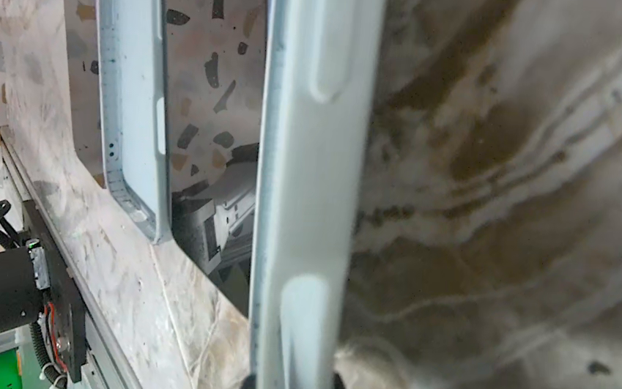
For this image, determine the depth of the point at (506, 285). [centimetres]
9.5
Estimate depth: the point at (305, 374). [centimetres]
6.8
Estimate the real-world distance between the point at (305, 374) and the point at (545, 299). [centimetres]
4.7
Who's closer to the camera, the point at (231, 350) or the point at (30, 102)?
point at (231, 350)
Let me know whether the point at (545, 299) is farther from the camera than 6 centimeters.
Yep.
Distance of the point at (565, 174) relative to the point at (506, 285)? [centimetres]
2.3
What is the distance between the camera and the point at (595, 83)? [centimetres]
7.5
